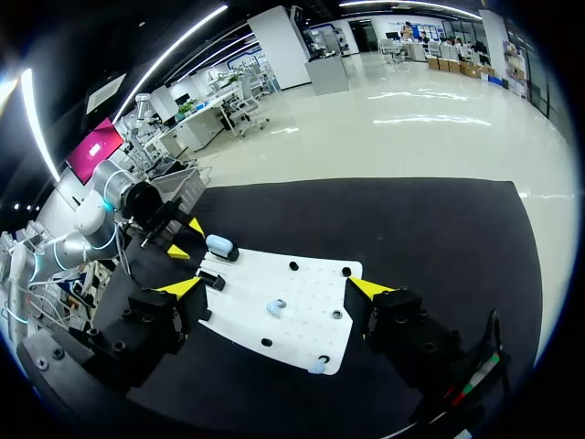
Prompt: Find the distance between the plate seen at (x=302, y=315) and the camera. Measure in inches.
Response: Its depth is about 9.2 inches.

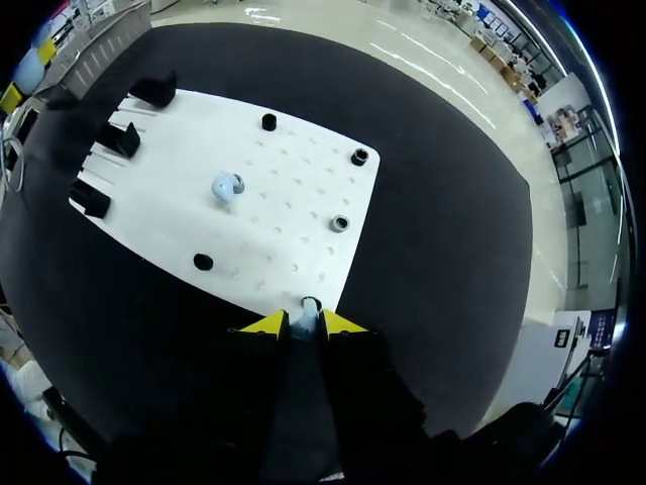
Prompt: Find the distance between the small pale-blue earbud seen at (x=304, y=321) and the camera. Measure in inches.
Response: Its depth is about 4.5 inches.

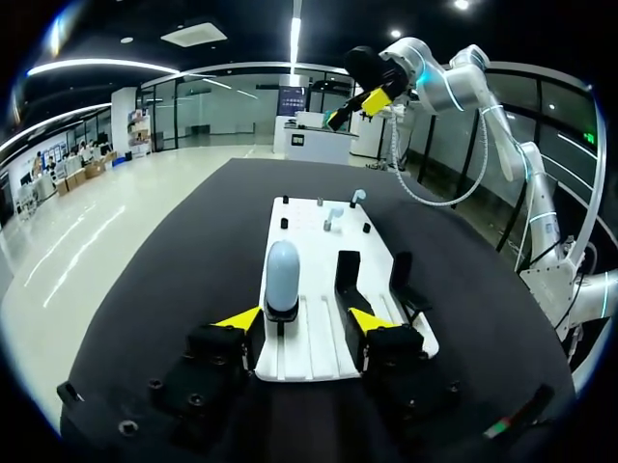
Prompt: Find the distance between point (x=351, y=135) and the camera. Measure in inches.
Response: Its depth is about 90.9 inches.

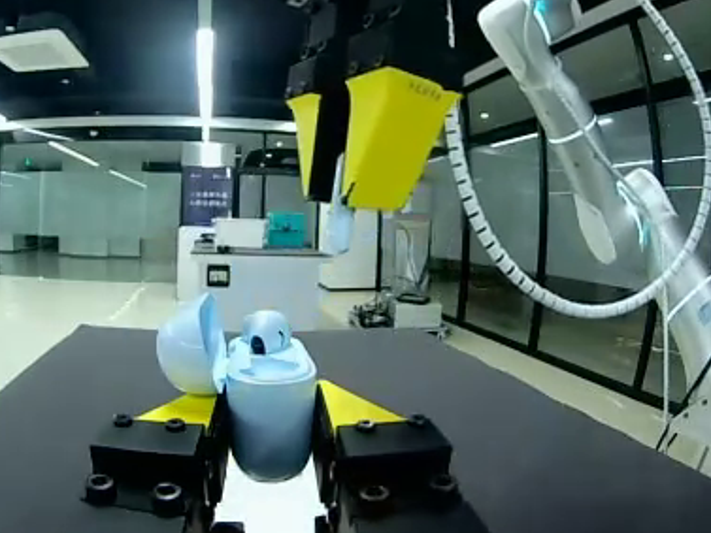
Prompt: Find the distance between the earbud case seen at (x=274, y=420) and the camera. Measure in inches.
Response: Its depth is about 3.9 inches.

